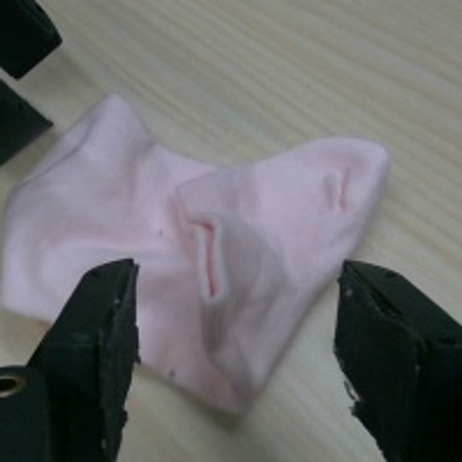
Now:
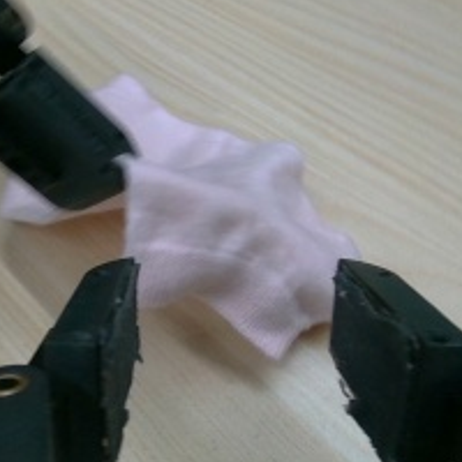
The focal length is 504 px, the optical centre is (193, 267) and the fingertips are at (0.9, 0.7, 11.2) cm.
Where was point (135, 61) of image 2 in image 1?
[123, 80]
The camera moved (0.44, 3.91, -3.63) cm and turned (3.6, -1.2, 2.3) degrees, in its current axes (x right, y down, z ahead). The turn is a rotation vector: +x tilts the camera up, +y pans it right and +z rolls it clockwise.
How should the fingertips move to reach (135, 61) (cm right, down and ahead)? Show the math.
In image 1: (123, 80)
Lens distortion: small
Corrected for the turn = (123, 80) rotated by (-3.6, 1.2, -2.3) degrees = (128, 118)
Disparity in y = 118 − 61 = 57 px
Pixels from centre = 118 − 267 = -149 px
Depth = (focal length × move down − pixels from centre × move ahead) ÷ disparity = (504 × 3.91 − (-149) × (-3.63)) ÷ 57 = (1970.64 − 540.87) ÷ 57 = 1429.77 ÷ 57 = 25.1 cm
Right of the camera = (x − centre x) × depth ÷ focal length = (135 − 193) × 25.1 ÷ 504 = -2.9 cm
Down from the camera = (y − centre y) × depth ÷ focal length = (61 − 267) × 25.1 ÷ 504 = -10.3 cm
Offset = (right, down, depth) − fingertips = (-2.9, -10.3, 25.1) − (0.9, 0.7, 11.2) = (-3.8, -11.0, 13.9) cm
Is that point where the fingertips would close? no
